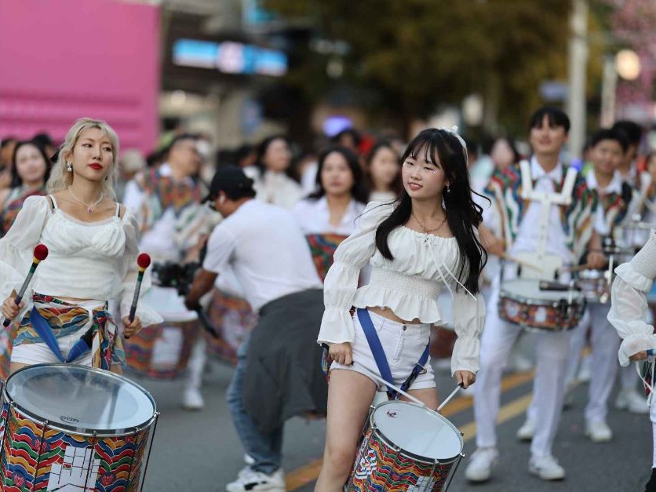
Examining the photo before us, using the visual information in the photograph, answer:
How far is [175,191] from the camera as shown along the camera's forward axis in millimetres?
16068

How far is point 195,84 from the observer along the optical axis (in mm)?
54791

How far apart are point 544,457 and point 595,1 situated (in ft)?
134

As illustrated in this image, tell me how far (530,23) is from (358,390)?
4579 cm

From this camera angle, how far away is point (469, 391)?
1626 centimetres

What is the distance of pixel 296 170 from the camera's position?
20.5 metres

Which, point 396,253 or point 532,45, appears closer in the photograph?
point 396,253

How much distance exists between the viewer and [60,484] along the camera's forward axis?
294 inches

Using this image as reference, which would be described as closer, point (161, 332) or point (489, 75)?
point (161, 332)

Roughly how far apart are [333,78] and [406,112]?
2.49 meters

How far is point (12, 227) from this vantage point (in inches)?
362

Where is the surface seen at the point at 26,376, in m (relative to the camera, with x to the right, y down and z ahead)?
(-1.23, 0.53, 7.88)

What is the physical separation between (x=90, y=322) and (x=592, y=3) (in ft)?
146

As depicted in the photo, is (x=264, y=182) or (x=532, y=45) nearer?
(x=264, y=182)

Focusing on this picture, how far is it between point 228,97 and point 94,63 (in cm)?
2740

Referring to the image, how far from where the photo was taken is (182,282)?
39.0 ft

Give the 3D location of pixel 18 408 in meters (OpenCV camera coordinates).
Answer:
(-1.19, 0.62, 7.43)

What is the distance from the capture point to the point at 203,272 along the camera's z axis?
1079 centimetres

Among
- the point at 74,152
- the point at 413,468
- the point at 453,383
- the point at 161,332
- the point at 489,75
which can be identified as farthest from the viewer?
the point at 489,75

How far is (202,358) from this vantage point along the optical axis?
50.4 feet

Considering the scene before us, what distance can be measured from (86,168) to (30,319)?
831mm

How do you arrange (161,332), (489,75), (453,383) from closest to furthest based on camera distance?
(161,332) → (453,383) → (489,75)

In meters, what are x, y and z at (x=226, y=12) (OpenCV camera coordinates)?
(-3.01, -6.91, 57.33)
